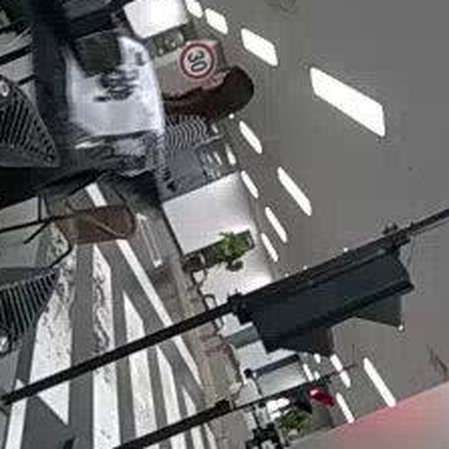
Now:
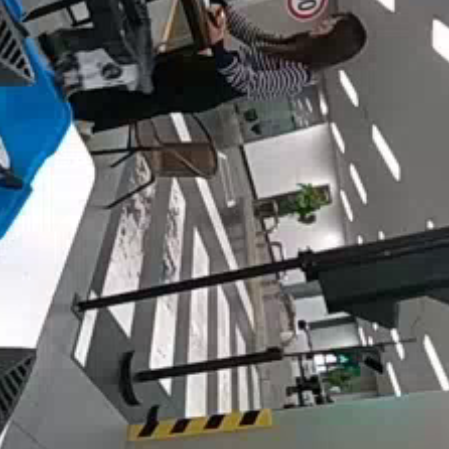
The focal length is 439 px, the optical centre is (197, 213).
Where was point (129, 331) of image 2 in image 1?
[66, 416]
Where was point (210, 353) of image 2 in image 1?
[159, 421]
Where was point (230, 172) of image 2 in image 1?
[152, 232]
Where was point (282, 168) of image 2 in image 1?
[203, 221]
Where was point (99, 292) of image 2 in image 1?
[26, 379]
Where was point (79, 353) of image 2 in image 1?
out of view
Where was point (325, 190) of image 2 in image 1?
[246, 236]
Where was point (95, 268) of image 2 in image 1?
[19, 354]
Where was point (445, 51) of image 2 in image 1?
[325, 94]
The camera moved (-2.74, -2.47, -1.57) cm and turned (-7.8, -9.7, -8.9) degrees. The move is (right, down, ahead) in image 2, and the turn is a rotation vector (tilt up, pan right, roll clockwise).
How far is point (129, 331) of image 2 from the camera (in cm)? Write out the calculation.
In image 1: (66, 416)
Lens distortion: small
With the camera's turn undone = (66, 416) rotated by (7.8, 9.7, 8.9) degrees = (125, 326)
Parallax in y = 326 − 331 = -5 px, too small to triangulate
Depth ≈ 272.2 cm
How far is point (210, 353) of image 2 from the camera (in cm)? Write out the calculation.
In image 1: (159, 421)
Lens distortion: small
With the camera's turn undone = (159, 421) rotated by (7.8, 9.7, 8.9) degrees = (208, 349)
Parallax in y = 349 − 353 = -4 px, too small to triangulate
Depth ≈ 448.2 cm
